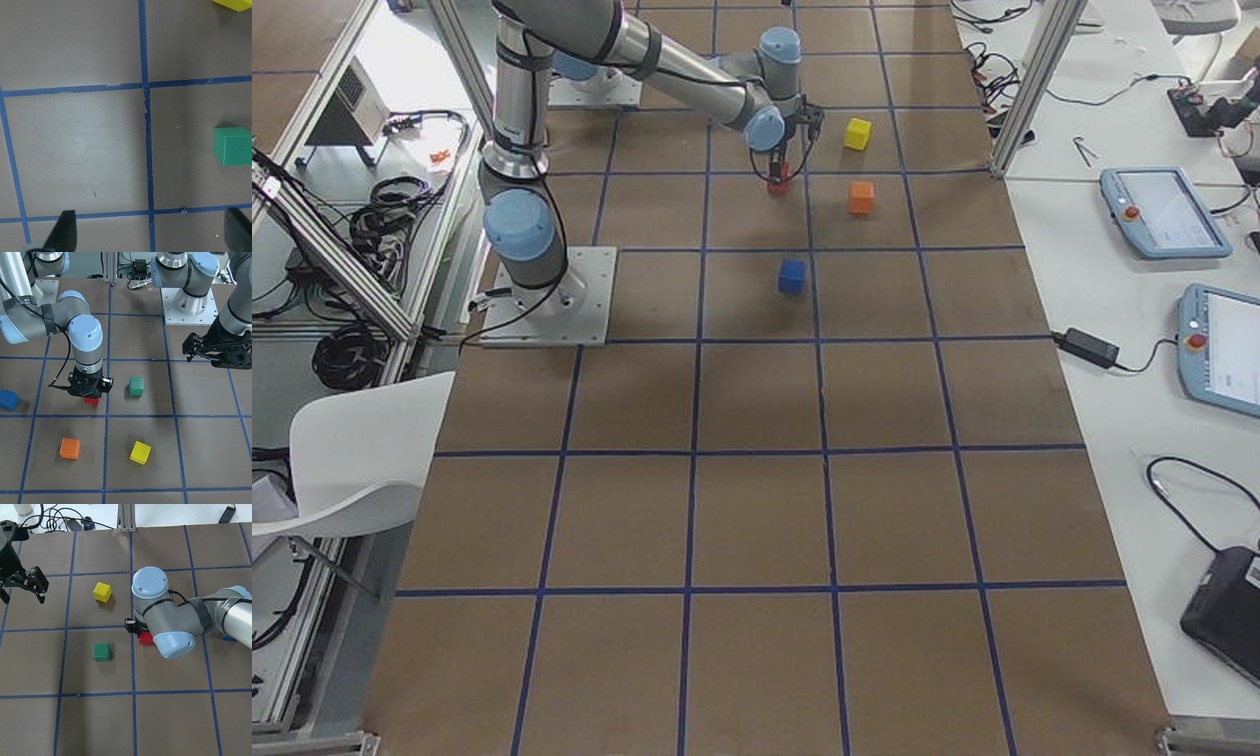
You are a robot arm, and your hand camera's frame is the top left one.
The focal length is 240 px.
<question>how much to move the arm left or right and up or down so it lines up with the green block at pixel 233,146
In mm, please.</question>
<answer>145 millimetres right and 4 millimetres up in the tool frame.</answer>
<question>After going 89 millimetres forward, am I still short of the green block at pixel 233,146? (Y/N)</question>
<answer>Y</answer>
